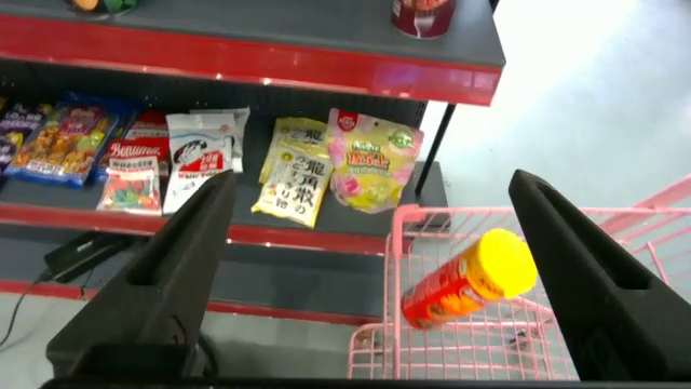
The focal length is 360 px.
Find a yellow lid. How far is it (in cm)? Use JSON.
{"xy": [504, 257], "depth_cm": 36.8}
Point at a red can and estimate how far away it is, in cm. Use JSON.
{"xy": [421, 16], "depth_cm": 36.5}
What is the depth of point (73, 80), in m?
0.820
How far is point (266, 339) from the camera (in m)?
1.081
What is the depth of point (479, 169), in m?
1.577
